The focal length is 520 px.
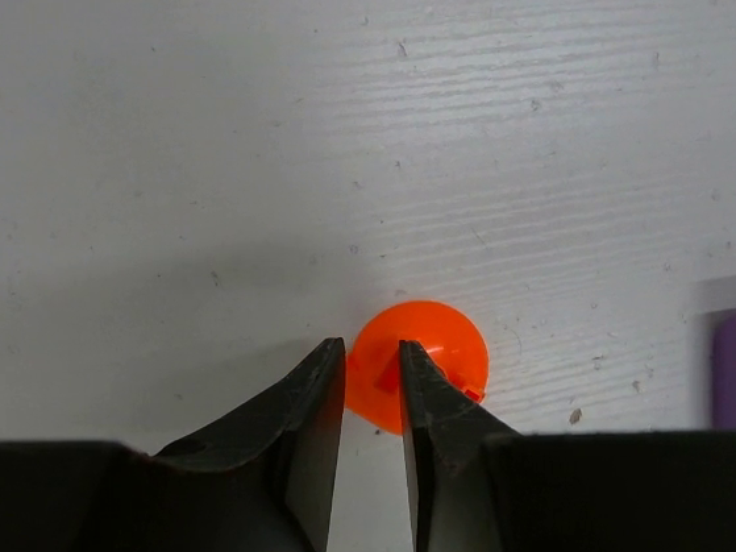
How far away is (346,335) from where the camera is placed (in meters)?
0.168

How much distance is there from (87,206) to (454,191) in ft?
0.366

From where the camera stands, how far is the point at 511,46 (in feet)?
0.519

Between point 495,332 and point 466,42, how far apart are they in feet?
0.301

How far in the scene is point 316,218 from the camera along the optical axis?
16.2cm

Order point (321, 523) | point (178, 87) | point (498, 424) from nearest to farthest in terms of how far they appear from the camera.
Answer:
point (498, 424) → point (321, 523) → point (178, 87)

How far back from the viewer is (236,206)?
0.160 m

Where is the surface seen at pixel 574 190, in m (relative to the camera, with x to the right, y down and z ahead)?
(0.067, -0.028, 0.166)

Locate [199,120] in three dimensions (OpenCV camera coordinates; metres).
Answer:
(-0.050, -0.046, 0.155)

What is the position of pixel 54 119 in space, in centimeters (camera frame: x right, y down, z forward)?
(-9.0, -4.5, 15.3)

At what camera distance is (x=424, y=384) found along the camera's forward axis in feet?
0.342

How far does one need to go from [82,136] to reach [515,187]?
0.432 feet

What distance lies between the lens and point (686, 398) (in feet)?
0.591

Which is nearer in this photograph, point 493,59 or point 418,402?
point 418,402

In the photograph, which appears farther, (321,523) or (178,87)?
(178,87)

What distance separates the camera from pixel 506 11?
0.514ft

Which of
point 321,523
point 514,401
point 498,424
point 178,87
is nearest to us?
point 498,424

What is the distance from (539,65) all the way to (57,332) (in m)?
0.171

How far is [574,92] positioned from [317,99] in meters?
0.081

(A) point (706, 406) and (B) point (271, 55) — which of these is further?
(A) point (706, 406)

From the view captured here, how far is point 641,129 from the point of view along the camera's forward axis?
165 mm

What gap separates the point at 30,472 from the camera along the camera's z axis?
33 mm

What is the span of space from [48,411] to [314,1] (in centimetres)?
15.1
